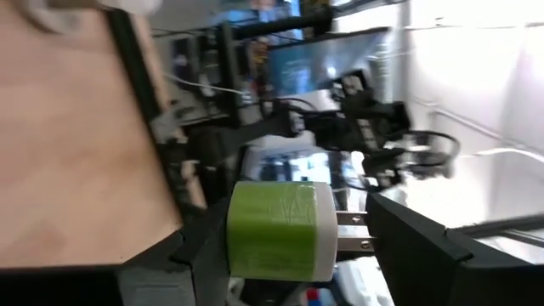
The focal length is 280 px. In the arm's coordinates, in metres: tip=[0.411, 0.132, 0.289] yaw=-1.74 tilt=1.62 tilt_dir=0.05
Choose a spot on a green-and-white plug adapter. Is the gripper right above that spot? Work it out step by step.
Green-and-white plug adapter: at (280, 229)
Going straight down, the gripper lands: left of the picture
Offset right in the picture ≈ -0.003 m
Offset up in the picture ≈ -0.027 m
Picture right, in the arm's axes = (cos(yaw), sin(yaw)) = (cos(-1.74), sin(-1.74)) = (-0.168, -0.986)
Picture up, in the arm's axes = (-sin(yaw), cos(yaw)) = (0.986, -0.168)
Move = offset right · picture right + offset up · picture up = -0.003 · (-0.168, -0.986) + (-0.027) · (0.986, -0.168) = (-0.026, 0.007) m
Target = tip + move = (0.411, 0.132) + (-0.026, 0.007) = (0.385, 0.139) m
Distance to move = √((-0.026)² + 0.007²) = 0.027 m
Lined up (within 0.02 m)? 0.027 ≥ 0.02, so no
